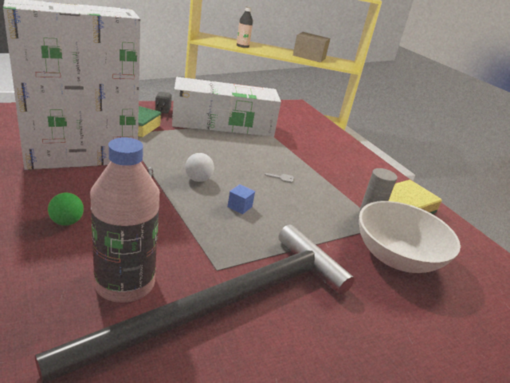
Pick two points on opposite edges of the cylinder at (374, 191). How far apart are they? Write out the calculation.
Actual size ~ 3.4 cm
Opposite edges: (367, 189), (389, 197)
Size in pixels = sqrt((389 - 367)**2 + (197 - 189)**2) = 23 px
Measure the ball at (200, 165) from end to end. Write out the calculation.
Actual size ~ 4.2 cm
Opposite edges: (189, 177), (209, 157)
Size in pixels = sqrt((209 - 189)**2 + (177 - 157)**2) = 28 px
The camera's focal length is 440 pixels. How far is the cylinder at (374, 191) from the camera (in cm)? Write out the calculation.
Distance from the camera = focal length * actual size / size in pixels = 440 * 3.4 / 23 = 65.0 cm
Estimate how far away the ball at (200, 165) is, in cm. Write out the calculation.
Distance from the camera = focal length * actual size / size in pixels = 440 * 4.2 / 28 = 66.0 cm
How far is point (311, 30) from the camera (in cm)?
418.3
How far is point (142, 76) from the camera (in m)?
3.29
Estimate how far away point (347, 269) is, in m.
0.56
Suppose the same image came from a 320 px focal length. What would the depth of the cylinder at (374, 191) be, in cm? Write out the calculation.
Distance from the camera = focal length * actual size / size in pixels = 320 * 3.4 / 23 = 47.3 cm
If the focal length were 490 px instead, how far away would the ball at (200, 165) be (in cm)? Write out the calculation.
Distance from the camera = focal length * actual size / size in pixels = 490 * 4.2 / 28 = 73.5 cm
